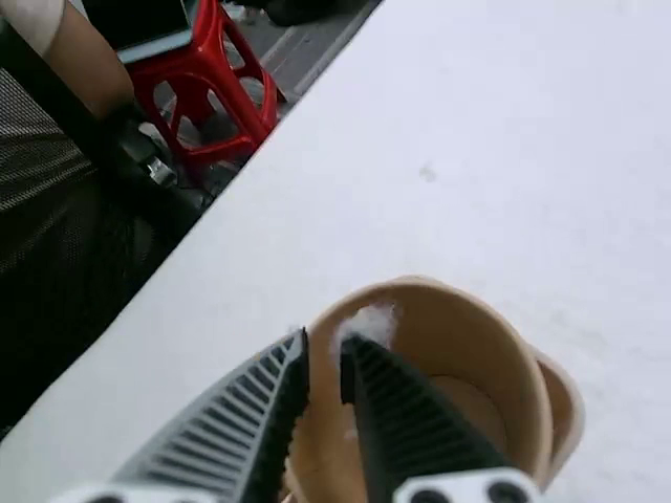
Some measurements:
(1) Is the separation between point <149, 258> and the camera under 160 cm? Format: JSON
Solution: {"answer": true}
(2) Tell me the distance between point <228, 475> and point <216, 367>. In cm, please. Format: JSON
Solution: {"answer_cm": 28.6}
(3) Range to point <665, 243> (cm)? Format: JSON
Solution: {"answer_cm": 30.0}
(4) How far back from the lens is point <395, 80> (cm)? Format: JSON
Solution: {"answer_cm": 44.2}
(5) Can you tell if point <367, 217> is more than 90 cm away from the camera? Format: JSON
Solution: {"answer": false}
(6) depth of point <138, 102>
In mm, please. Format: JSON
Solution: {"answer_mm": 1281}
